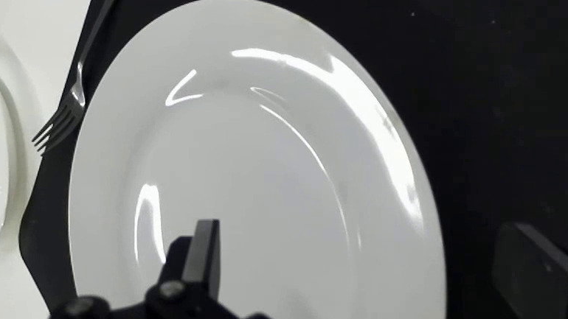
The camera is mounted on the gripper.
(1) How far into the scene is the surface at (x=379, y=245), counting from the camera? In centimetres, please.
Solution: 20 centimetres
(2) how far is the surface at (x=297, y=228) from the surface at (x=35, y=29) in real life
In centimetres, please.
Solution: 29 centimetres
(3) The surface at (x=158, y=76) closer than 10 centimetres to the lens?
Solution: no
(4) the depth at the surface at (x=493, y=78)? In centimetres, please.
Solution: 19 centimetres
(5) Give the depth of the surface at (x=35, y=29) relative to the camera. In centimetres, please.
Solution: 39 centimetres
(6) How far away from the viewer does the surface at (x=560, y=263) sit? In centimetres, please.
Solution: 13 centimetres
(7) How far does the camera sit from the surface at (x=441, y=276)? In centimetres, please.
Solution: 18 centimetres
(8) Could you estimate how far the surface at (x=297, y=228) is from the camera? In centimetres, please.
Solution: 23 centimetres
